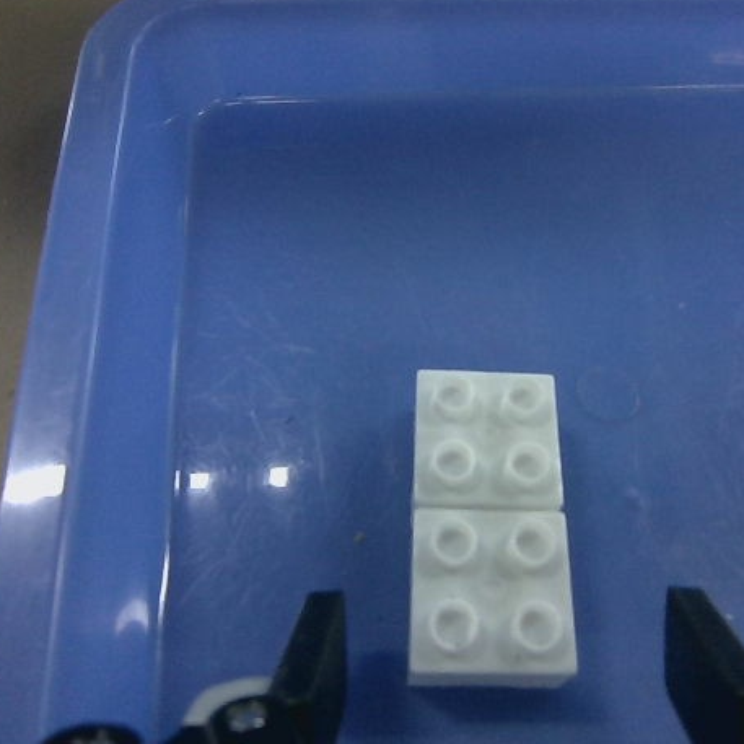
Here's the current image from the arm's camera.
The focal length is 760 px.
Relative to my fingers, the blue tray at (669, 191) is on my right.
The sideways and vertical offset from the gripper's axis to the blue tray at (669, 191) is 2.2 inches to the right and 3.9 inches up.
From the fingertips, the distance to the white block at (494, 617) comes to 0.5 inches.
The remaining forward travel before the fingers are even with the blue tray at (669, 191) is 3.5 inches.
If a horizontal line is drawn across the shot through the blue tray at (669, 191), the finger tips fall below it.
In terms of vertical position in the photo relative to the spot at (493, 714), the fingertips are further up.
